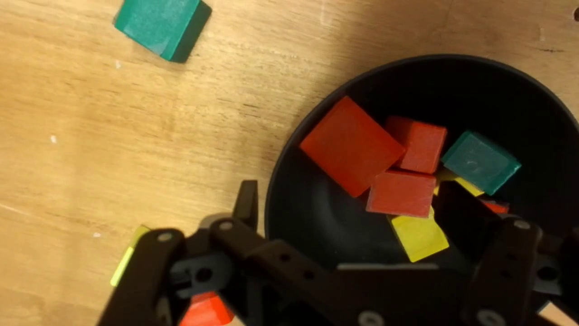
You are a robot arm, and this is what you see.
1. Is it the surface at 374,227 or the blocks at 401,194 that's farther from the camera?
The surface at 374,227
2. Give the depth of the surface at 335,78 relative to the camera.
~22.1 cm
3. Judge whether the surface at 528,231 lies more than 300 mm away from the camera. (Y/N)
N
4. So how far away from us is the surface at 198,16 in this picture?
~19.7 cm
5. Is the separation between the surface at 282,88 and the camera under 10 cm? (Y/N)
N
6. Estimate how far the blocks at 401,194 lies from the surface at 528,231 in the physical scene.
~8.6 cm
